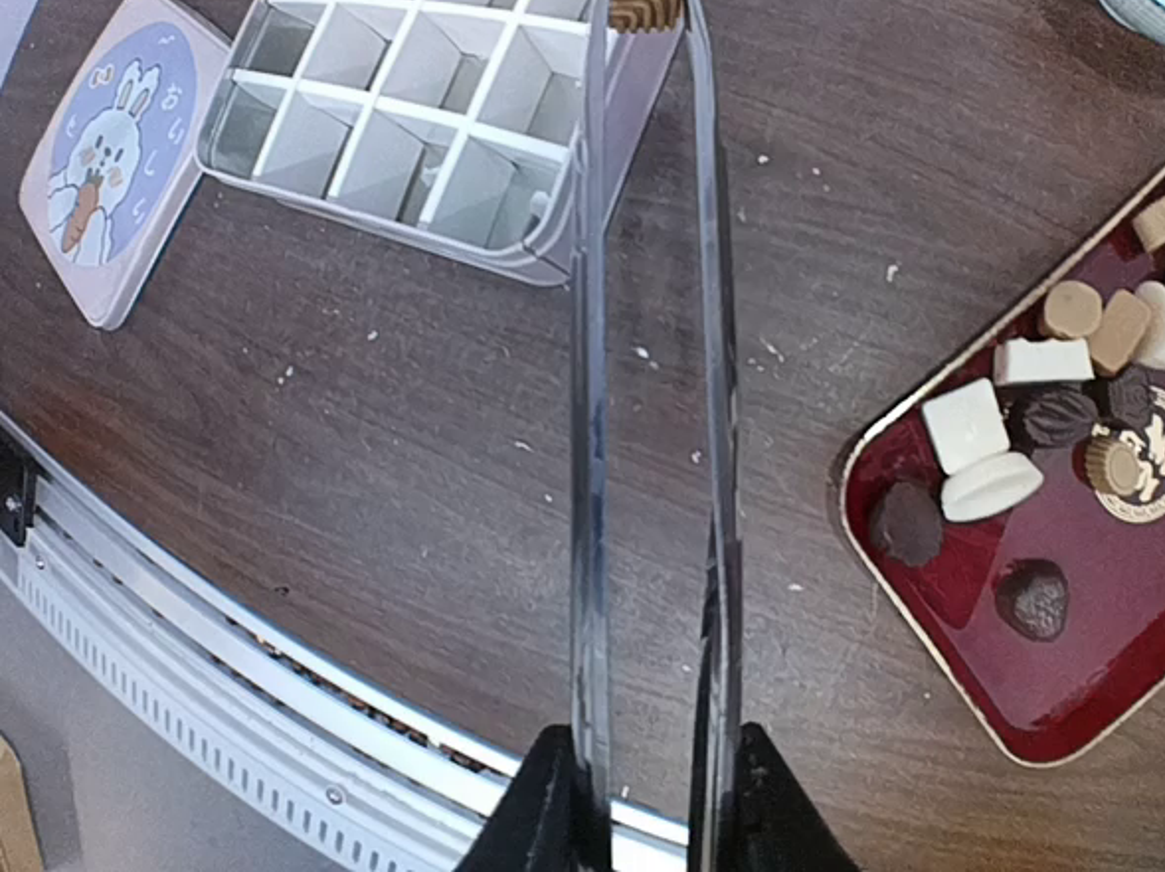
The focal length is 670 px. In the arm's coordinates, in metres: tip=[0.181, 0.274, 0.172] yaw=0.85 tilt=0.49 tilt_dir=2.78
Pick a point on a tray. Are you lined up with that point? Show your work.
Tray: pixel (1154, 586)
Where the gripper would land: (730, 553)
Gap right in the image ≈ 0.185 m
Gap up in the image ≈ -0.025 m
Image right, in the arm's axes = (cos(yaw), sin(yaw)) = (cos(0.85), sin(0.85)) = (0.660, 0.751)
Image up, in the arm's axes = (-sin(yaw), cos(yaw)) = (-0.751, 0.660)
Move = gap right · image right + gap up · image up = 0.185 · (0.660, 0.751) + (-0.025) · (-0.751, 0.660) = (0.141, 0.122) m
Goal = tip + move = (0.181, 0.274) + (0.141, 0.122) = (0.322, 0.396) m
Length of the move = √(0.141² + 0.122²) = 0.186 m
Lined up (within 0.02 m)? 0.186 ≥ 0.02, so no
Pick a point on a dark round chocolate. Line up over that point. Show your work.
Dark round chocolate: pixel (906, 526)
Where the gripper would land: (730, 553)
Gap right in the image ≈ 0.064 m
Gap up in the image ≈ 0.012 m
Image right, in the arm's axes = (cos(yaw), sin(yaw)) = (cos(0.85), sin(0.85)) = (0.660, 0.751)
Image up, in the arm's axes = (-sin(yaw), cos(yaw)) = (-0.751, 0.660)
Move = gap right · image right + gap up · image up = 0.064 · (0.660, 0.751) + 0.012 · (-0.751, 0.660) = (0.033, 0.056) m
Goal = tip + move = (0.181, 0.274) + (0.033, 0.056) = (0.214, 0.330) m
Length of the move = √(0.033² + 0.056²) = 0.065 m
Already lined up (within 0.02 m)? 0.065 ≥ 0.02, so no
